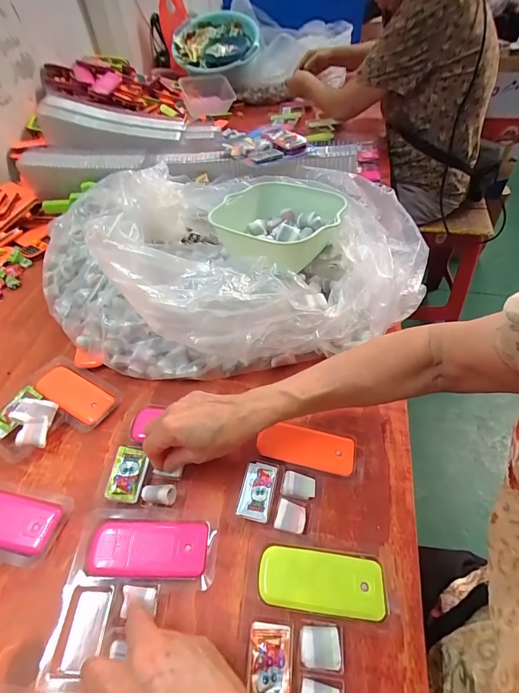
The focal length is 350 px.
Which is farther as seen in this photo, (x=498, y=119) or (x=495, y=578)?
(x=498, y=119)

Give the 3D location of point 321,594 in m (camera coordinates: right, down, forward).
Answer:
(0.052, 0.208, 0.292)

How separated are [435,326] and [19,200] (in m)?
0.871

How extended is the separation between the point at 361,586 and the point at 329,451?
4.83 inches

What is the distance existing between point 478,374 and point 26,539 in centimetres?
44.3

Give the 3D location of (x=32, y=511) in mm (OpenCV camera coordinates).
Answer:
(-225, 164, 346)

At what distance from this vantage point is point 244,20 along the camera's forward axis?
1287 millimetres

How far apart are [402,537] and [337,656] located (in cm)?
11.4

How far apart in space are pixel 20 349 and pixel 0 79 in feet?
2.404

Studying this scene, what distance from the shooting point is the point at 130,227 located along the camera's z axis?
476 mm

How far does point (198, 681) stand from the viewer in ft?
0.681

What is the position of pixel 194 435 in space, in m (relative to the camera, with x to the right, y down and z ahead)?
(-0.060, 0.082, 0.320)

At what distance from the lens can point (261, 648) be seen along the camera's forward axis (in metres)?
0.265

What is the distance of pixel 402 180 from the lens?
1.058 metres

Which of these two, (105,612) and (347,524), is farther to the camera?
(347,524)

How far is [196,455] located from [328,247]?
0.355 m

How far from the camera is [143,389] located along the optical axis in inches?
18.19

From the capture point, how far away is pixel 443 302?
5.340ft

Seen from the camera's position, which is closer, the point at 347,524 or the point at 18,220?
the point at 347,524

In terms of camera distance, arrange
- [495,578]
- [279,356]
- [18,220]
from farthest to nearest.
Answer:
1. [18,220]
2. [279,356]
3. [495,578]

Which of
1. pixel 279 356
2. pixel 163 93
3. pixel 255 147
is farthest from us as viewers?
pixel 163 93

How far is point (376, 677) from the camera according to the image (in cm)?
26.8

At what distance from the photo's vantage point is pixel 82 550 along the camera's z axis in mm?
314
